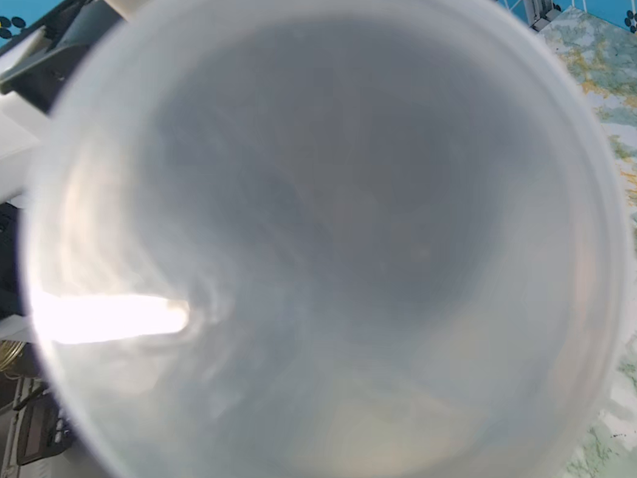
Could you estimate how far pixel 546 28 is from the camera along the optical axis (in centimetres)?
65.1

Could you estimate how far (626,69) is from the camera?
52.3cm

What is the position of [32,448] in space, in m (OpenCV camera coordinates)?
(-0.465, 0.335, 0.876)

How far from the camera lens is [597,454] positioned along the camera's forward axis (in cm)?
35.6

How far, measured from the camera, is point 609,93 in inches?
20.54

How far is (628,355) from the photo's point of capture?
371mm

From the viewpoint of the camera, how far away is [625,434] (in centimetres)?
34.7

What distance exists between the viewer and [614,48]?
1.806ft

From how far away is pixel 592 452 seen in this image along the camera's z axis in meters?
0.359

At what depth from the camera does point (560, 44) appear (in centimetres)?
61.8
